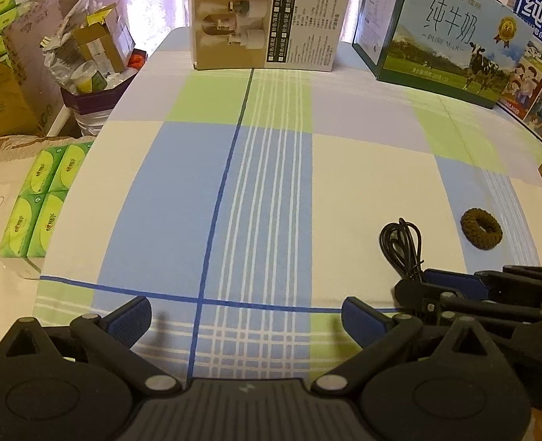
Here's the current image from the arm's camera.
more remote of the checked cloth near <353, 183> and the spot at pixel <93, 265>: checked cloth near <353, 183>
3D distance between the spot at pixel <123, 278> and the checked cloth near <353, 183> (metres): 0.20
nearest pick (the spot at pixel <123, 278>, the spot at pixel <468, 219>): spot at pixel <123, 278>
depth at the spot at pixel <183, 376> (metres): 0.15
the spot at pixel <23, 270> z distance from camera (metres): 0.38
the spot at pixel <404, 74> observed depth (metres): 0.35
